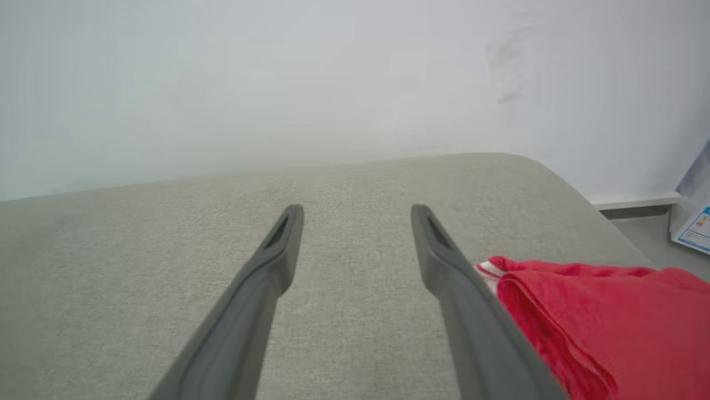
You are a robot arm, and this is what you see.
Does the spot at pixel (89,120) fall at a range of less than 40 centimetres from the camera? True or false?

false

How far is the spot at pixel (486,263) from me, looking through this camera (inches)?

8.4 inches

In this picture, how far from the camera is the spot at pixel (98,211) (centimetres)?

37.8 centimetres

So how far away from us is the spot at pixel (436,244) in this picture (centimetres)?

8.9 centimetres

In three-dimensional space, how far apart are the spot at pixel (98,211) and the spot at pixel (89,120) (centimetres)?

34.9 centimetres

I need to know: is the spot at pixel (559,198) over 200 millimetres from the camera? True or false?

true

